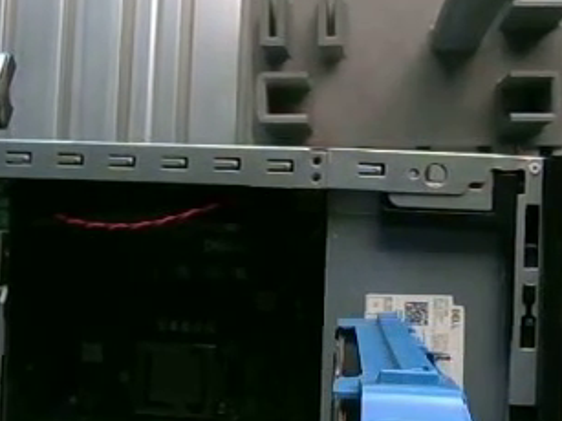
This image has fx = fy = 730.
The surface at <385, 43> vs the surface at <548, 326>: is the first one farther from the camera?
1. No
2. Yes
Answer: 2
Checking: how far is the surface at <264, 295> from my camera right now?
1. 45.4 cm
2. 10.2 cm
3. 4.8 cm
4. 21.5 cm
Answer: 1
Depth of the surface at <544, 57> from the viewer?
1. 74.9 cm
2. 45.5 cm
3. 123.2 cm
Answer: 2
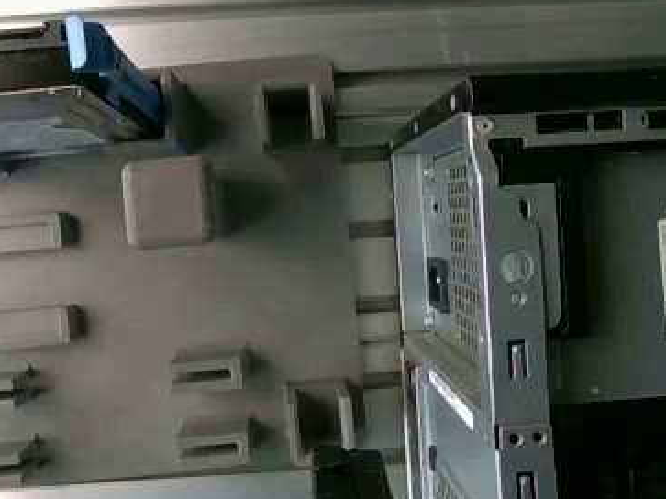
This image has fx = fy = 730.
Checking: how far is the surface at <61, 444> from my camera right now?
1. 37.4 cm
2. 69.7 cm
Answer: 1
Depth of the surface at <175, 371> from the viewer?
1. 35.3 cm
2. 71.8 cm
3. 50.3 cm
4. 102.4 cm
Answer: 1
